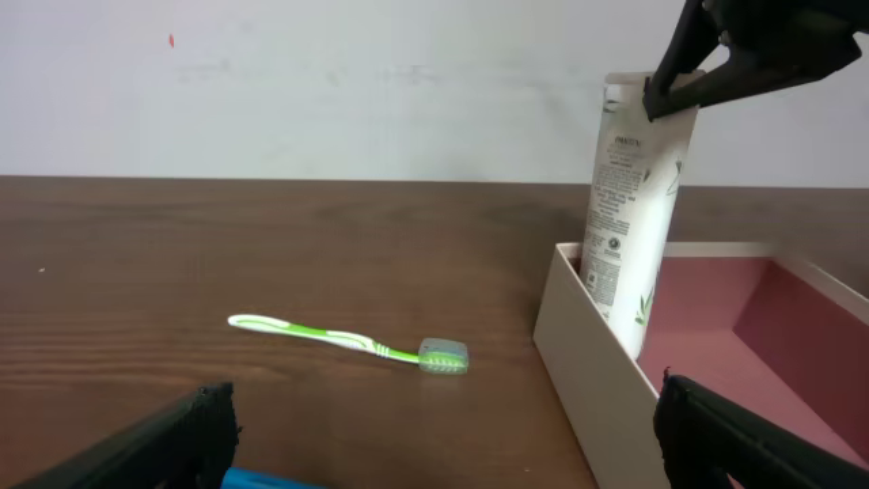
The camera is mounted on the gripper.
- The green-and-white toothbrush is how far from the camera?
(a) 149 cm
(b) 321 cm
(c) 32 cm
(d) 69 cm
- c
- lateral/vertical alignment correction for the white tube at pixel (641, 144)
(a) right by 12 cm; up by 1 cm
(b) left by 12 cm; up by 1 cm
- a
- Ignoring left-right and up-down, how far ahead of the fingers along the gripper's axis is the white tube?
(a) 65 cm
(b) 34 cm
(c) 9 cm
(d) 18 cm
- d
